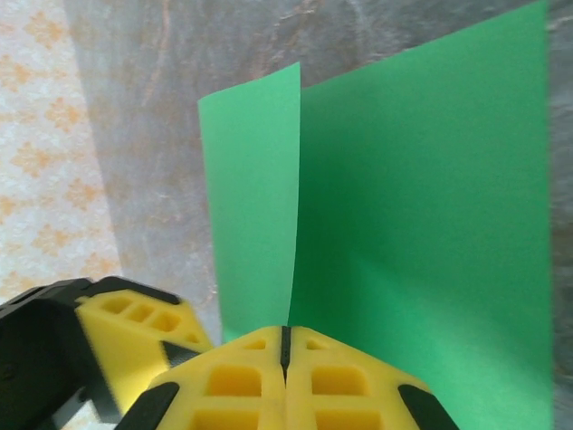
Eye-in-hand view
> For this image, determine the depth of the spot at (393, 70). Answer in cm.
9.3 centimeters.
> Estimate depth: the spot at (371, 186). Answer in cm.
10.6 centimeters.
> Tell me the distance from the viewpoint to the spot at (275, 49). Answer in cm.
13.3 centimeters.
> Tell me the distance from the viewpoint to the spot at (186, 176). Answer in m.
0.245 meters.
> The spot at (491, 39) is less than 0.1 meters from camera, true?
Yes.
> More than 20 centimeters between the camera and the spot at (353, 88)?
No.
